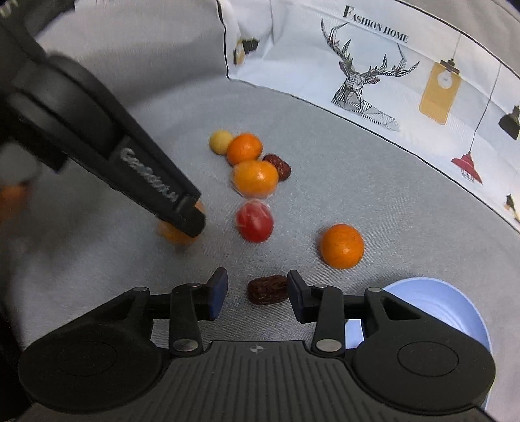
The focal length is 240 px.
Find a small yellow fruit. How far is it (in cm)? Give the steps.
Location: (221, 140)
Edge pixels: (214, 152), (225, 130)
Size in the image = √((225 - 214)² + (152 - 130)²) = 25 px
Physical size ≈ 2.7 cm
Distance = focal length · physical size / size in the image = 240 · 2.7 / 25 = 25.9 cm
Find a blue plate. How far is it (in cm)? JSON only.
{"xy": [434, 296], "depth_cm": 17.2}
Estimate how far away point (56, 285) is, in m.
0.16
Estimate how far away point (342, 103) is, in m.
0.36
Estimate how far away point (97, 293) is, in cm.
16.4
